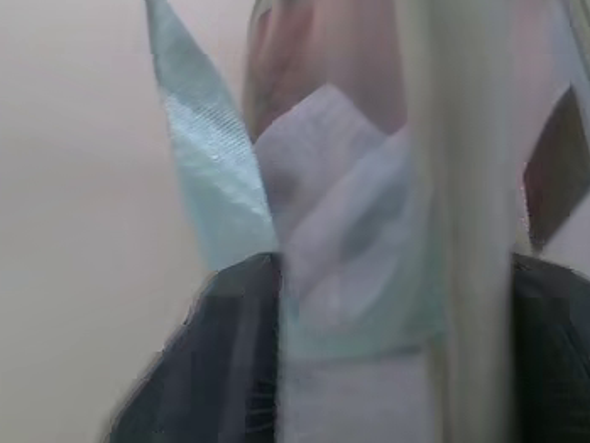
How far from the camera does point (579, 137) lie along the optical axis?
98mm

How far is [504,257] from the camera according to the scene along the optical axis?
0.079 meters

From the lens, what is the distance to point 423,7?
93 millimetres

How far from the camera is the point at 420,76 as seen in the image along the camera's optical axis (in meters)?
0.090

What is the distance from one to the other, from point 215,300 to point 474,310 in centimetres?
3.0

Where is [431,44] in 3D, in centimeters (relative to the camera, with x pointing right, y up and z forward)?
(1.9, 2.4, 9.1)

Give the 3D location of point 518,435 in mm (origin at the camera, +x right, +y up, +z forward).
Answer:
(25, -24, 74)

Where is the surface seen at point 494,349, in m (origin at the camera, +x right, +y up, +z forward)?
(0.023, -0.015, 0.075)

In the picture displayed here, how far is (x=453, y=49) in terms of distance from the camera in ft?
0.297

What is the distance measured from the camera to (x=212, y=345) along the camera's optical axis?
0.070m

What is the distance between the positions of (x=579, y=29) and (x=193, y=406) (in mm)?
82

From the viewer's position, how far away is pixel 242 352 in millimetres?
68

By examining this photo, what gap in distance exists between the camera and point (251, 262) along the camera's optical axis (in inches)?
3.21

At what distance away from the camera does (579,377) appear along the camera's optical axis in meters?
0.065
